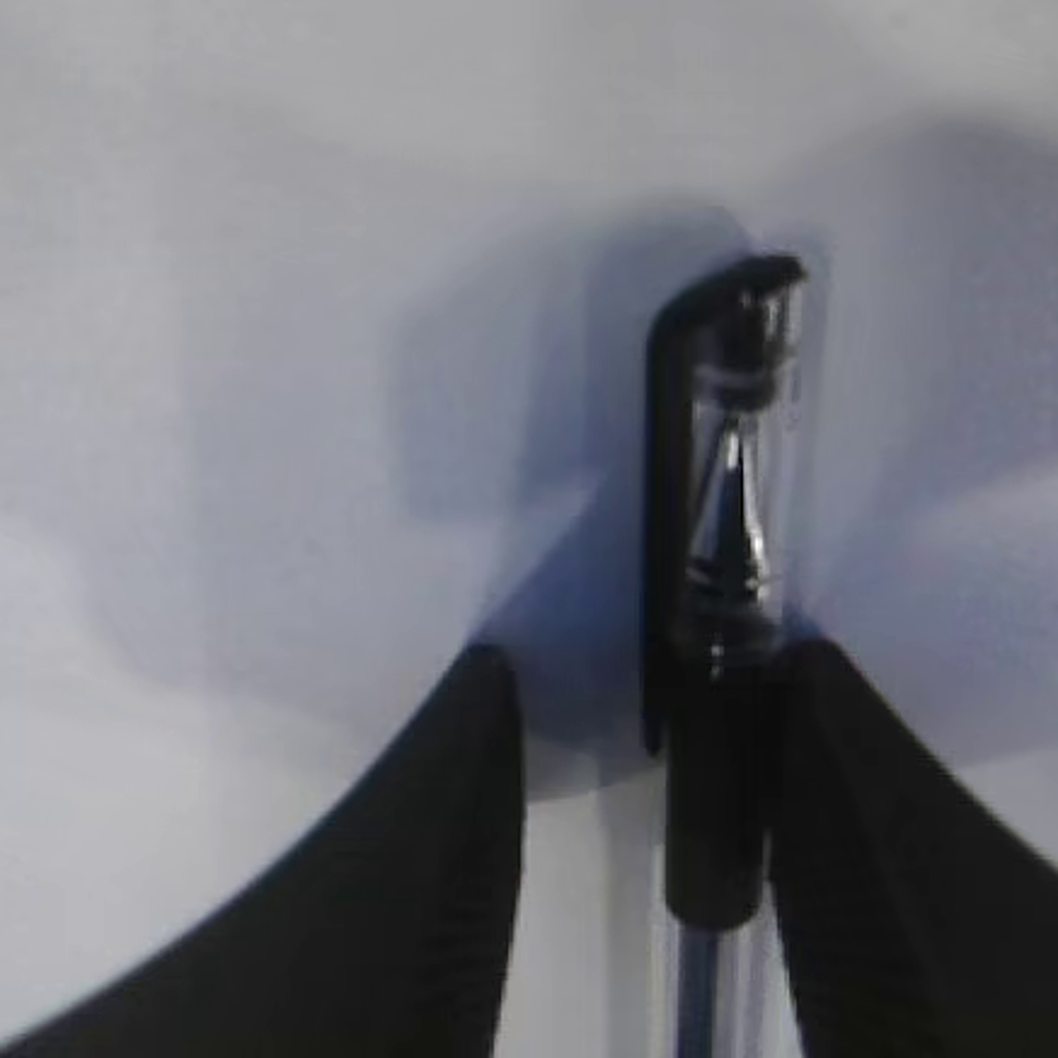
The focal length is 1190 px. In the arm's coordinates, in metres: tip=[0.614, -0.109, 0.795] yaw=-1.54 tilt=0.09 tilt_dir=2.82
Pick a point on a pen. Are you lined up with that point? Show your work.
Pen: at (732, 504)
Going straight down, the gripper lands at: (640, 680)
Error right in the image ≈ 0.008 m
Error up in the image ≈ 0.025 m
Image right, in the arm's axes = (cos(yaw), sin(yaw)) = (cos(-1.54), sin(-1.54)) = (0.031, -1.000)
Image up, in the arm's axes = (-sin(yaw), cos(yaw)) = (1.000, 0.031)
Move = error right × image right + error up × image up = 0.008 × (0.031, -1.000) + 0.025 × (1.000, 0.031) = (0.025, -0.007) m
Goal = tip + move = (0.614, -0.109) + (0.025, -0.007) = (0.639, -0.116) m
Distance to move = √(0.025² + (-0.007)²) = 0.026 m
Lined up (within 0.02 m)? 0.026 ≥ 0.02, so no
